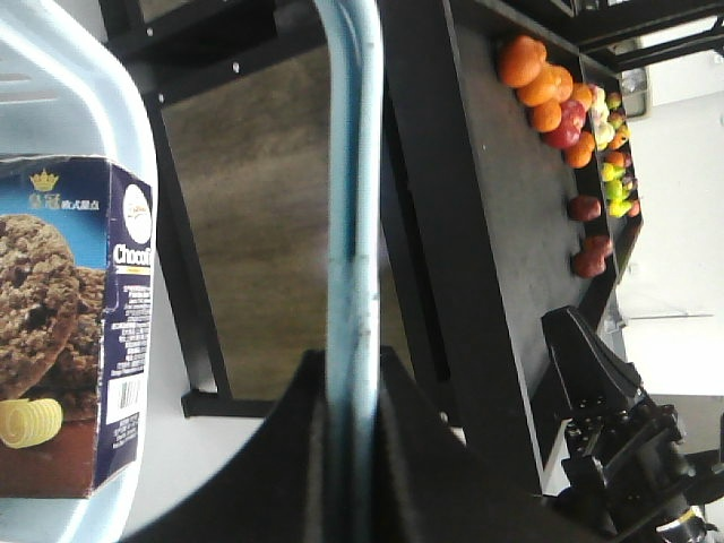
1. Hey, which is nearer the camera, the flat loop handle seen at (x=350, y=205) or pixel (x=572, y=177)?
Between the flat loop handle seen at (x=350, y=205) and pixel (x=572, y=177), the one more in the foreground is the flat loop handle seen at (x=350, y=205).
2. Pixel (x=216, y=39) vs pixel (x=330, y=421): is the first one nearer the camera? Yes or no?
No
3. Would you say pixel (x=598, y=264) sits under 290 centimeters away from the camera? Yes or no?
Yes
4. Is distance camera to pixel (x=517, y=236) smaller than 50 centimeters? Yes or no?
No
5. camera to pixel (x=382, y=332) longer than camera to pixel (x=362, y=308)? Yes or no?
Yes
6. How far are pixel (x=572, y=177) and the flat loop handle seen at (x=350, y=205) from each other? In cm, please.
From pixel (x=572, y=177) to the flat loop handle seen at (x=350, y=205) it is 168.9 centimeters.
